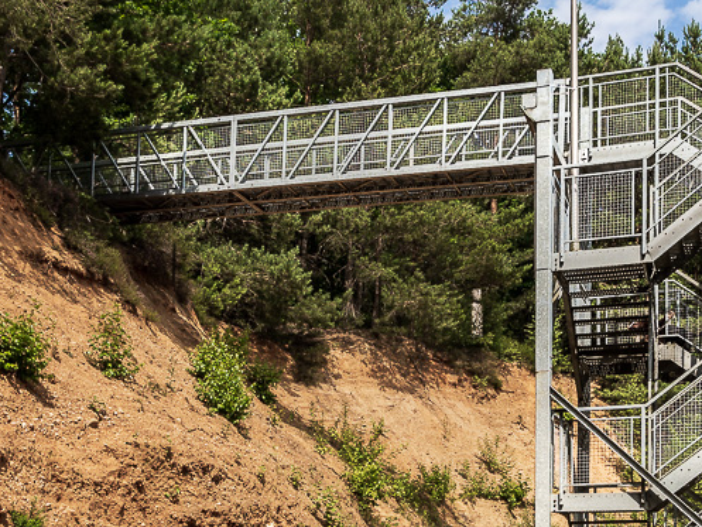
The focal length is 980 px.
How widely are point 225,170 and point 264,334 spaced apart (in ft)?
24.6

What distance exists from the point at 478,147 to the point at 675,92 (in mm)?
3818

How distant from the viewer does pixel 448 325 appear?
2944 cm

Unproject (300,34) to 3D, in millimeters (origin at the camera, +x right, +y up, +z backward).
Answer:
(-1813, 8004, -34852)

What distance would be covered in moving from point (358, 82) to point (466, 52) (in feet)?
26.4

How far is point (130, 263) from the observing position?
21.4 meters

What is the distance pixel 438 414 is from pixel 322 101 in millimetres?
11388

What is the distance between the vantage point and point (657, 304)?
17.9 metres

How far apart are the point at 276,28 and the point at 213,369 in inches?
779

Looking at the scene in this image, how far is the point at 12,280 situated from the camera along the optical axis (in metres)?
16.3

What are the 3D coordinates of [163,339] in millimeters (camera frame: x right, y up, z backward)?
(-3752, -1524, -19320)

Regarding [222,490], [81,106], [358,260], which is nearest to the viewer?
[222,490]

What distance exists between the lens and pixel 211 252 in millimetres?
25368

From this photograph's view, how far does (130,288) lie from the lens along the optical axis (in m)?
19.8

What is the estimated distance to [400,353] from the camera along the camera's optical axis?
98.5 feet

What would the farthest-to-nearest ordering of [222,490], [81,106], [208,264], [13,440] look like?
[208,264]
[81,106]
[222,490]
[13,440]

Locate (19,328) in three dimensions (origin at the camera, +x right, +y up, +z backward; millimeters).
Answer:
(-4659, -911, -13507)

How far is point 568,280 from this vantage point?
17.3 m

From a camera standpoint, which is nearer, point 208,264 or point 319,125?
point 319,125

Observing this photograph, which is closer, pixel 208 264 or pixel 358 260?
pixel 208 264

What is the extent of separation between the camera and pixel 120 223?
2188 centimetres

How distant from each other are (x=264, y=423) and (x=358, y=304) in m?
12.2

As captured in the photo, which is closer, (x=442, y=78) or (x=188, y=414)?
(x=188, y=414)
